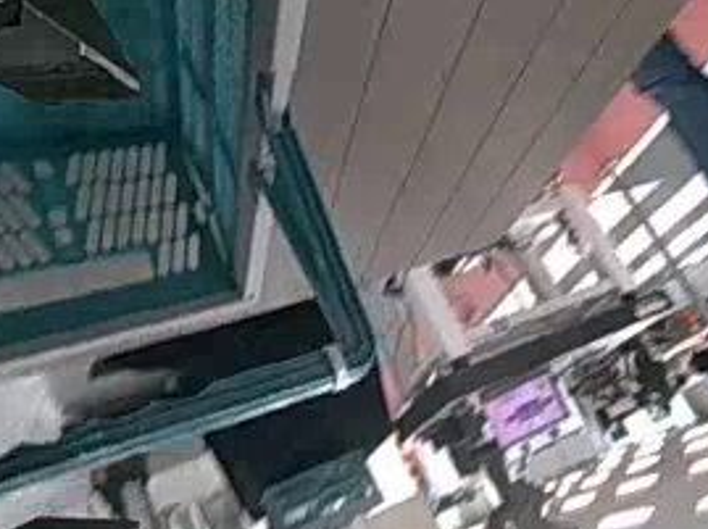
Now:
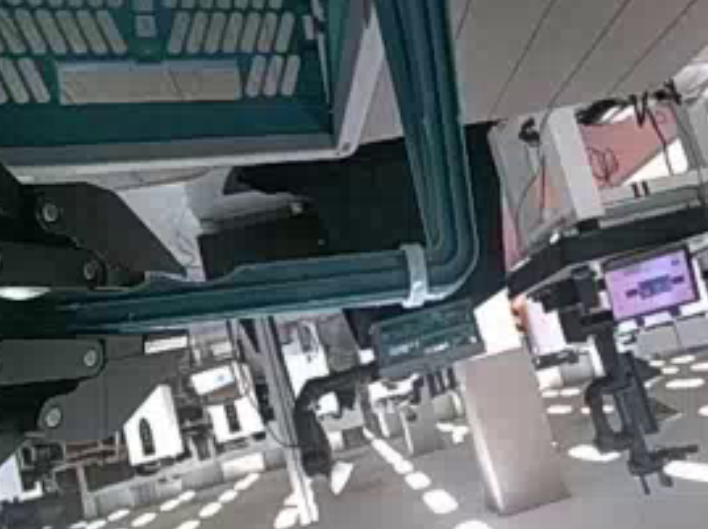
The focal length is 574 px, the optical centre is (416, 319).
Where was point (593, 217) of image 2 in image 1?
[463, 355]
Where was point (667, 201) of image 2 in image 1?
[523, 333]
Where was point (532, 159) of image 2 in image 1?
[400, 311]
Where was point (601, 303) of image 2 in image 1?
[485, 434]
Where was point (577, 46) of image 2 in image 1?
[426, 219]
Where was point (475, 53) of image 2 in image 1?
[344, 232]
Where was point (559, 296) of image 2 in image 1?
[446, 433]
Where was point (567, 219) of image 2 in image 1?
[440, 360]
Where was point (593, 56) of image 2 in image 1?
[440, 226]
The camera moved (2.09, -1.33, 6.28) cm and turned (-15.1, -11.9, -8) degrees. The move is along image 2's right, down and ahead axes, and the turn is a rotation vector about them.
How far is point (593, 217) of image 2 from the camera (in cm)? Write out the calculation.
In image 1: (463, 355)
Lens distortion: small
Corrected for the turn = (463, 355) rotated by (15.1, 11.9, 8) degrees = (594, 216)
Parallax in x = 594 − 593 = 1 px, too small to triangulate
Depth by eye ≈ 180.9 cm
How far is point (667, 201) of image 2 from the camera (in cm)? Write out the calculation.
In image 1: (523, 333)
Lens distortion: small
Corrected for the turn = (523, 333) rotated by (15.1, 11.9, 8) degrees = (666, 200)
Parallax in x = 666 − 667 = -1 px, too small to triangulate
Depth by eye ≈ 197.4 cm
